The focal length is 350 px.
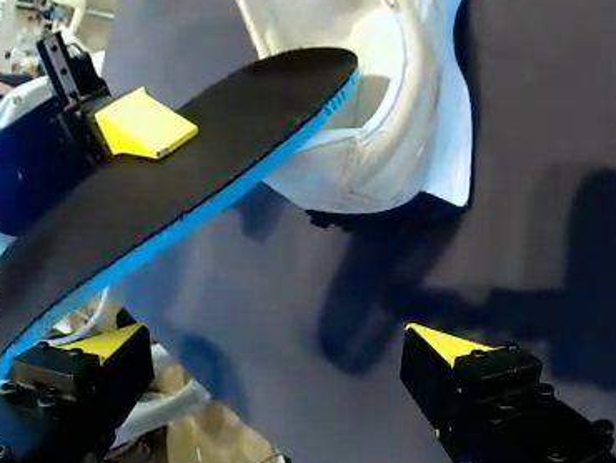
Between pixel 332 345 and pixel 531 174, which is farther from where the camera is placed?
pixel 332 345

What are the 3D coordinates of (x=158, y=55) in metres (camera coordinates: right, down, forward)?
(-0.225, -0.266, 0.450)

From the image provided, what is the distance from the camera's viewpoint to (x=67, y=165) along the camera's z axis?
0.164 m

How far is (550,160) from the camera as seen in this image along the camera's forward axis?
0.512ft

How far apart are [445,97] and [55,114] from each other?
215 millimetres

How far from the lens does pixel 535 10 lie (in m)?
0.146

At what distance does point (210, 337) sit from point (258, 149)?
1.027ft

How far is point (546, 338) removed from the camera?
0.158 m

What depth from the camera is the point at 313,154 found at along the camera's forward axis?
12.3cm

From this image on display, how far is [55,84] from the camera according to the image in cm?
14.2

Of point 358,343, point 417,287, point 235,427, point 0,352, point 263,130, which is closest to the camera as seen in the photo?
point 0,352

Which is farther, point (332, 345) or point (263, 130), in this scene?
point (332, 345)

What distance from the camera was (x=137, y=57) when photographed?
513mm

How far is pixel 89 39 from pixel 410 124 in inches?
171.86

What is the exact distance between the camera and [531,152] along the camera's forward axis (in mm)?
163

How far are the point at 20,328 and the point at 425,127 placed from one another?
0.165 meters

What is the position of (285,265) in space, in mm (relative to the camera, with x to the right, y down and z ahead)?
(-18, 28, 287)

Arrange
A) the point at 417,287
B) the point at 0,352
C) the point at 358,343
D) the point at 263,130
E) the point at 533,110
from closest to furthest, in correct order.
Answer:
1. the point at 0,352
2. the point at 263,130
3. the point at 533,110
4. the point at 417,287
5. the point at 358,343

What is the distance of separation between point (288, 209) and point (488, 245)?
15.8cm

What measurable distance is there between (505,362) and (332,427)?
23.0cm

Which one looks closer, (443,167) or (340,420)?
(443,167)

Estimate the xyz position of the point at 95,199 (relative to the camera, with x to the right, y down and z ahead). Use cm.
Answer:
(-7.3, -1.0, 10.5)

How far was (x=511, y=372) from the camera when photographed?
0.065 m
